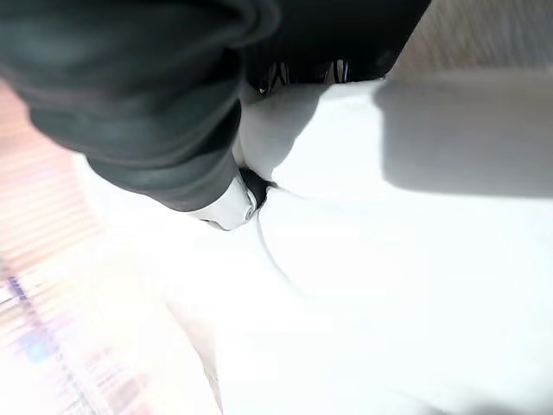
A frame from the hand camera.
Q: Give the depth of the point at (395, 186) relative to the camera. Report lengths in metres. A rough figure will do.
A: 0.07 m
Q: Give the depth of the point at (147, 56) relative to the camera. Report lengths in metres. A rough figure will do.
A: 0.06 m
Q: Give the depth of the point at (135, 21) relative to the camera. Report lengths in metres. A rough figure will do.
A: 0.05 m
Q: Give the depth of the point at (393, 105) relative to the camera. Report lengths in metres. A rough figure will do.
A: 0.06 m
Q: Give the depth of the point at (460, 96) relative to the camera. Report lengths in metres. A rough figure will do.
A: 0.06 m
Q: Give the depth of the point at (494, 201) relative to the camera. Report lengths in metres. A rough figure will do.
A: 0.06 m
